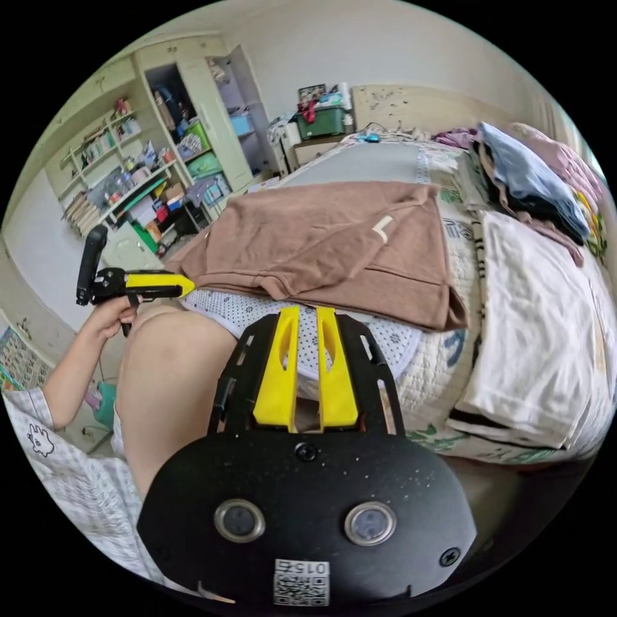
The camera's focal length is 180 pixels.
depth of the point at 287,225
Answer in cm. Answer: 33.1 centimeters.
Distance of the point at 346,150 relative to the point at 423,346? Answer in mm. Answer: 1357 millimeters.
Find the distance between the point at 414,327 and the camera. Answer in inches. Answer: 7.7 inches.
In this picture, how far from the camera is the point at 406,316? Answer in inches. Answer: 7.8 inches.
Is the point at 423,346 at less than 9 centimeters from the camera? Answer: No.
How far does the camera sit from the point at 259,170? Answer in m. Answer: 2.540 meters.
